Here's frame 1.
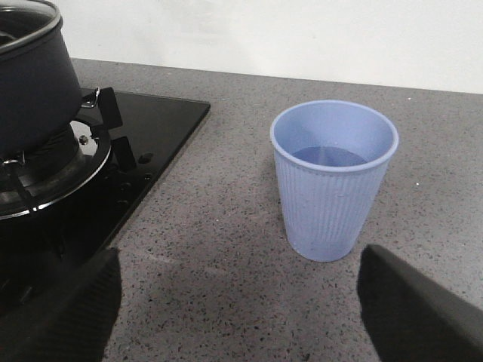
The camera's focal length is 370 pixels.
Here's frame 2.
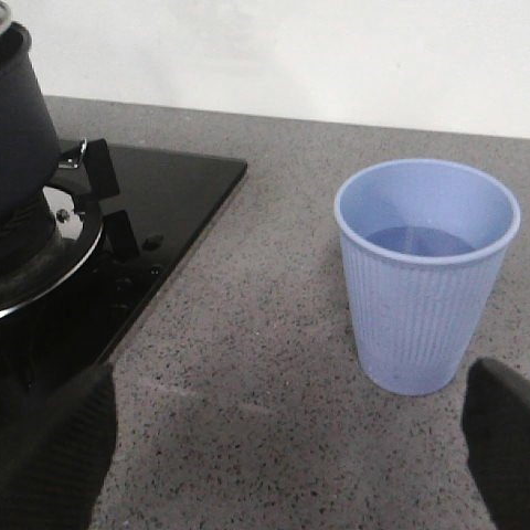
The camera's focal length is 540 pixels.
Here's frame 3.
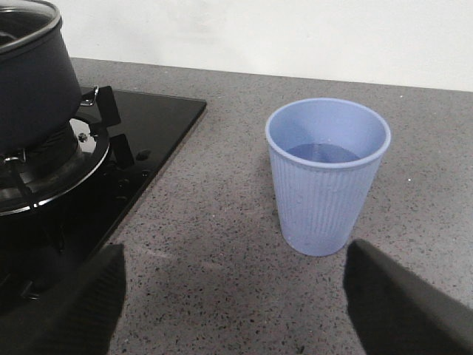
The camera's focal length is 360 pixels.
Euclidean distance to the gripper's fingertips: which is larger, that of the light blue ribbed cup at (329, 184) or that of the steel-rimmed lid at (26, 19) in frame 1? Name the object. The steel-rimmed lid.
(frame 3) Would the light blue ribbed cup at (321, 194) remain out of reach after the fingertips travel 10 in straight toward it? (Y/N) N.
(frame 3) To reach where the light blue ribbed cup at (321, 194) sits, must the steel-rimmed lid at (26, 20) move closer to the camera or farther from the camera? Closer.
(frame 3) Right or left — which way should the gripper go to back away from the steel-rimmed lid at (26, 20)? Right.
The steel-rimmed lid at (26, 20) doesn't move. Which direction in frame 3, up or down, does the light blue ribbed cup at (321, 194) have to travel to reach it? Up.
